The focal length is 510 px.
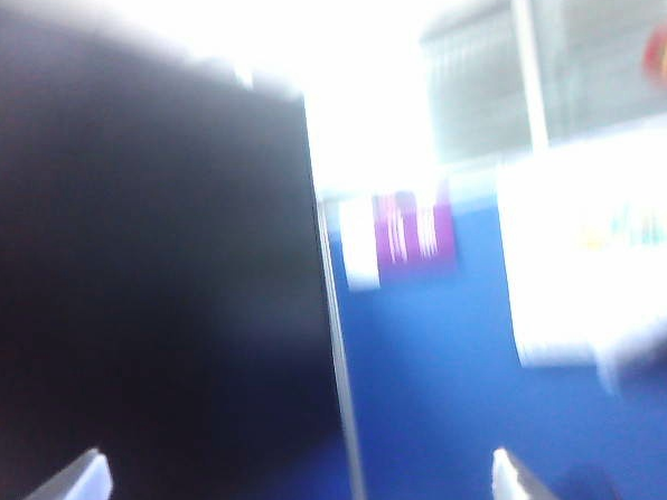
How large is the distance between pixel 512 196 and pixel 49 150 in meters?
0.478

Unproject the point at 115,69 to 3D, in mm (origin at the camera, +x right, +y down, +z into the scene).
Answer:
(-155, -128, 368)

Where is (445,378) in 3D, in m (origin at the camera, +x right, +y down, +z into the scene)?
(0.146, 0.167, 0.656)

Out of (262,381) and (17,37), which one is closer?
(17,37)

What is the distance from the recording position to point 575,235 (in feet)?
1.837

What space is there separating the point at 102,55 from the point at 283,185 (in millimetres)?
194

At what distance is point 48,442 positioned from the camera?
0.971 ft

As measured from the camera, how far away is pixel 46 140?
0.320 meters

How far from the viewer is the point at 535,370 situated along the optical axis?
588mm

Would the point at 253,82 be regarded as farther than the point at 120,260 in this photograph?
Yes

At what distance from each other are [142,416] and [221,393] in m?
0.070

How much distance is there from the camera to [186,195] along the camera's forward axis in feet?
1.325

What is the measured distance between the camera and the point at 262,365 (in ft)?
1.457

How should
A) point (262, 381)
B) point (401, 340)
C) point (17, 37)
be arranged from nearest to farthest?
1. point (17, 37)
2. point (262, 381)
3. point (401, 340)

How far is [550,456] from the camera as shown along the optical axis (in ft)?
1.903

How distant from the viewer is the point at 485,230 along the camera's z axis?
2.030ft

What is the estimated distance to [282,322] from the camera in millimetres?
474

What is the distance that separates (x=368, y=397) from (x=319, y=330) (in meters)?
0.257

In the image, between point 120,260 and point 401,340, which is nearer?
point 120,260

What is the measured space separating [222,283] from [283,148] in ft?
0.542

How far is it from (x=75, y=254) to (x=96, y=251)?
1.4 cm

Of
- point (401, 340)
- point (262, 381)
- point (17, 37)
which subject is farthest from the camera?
point (401, 340)

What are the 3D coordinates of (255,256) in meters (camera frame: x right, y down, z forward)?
(-0.070, 0.006, 0.457)
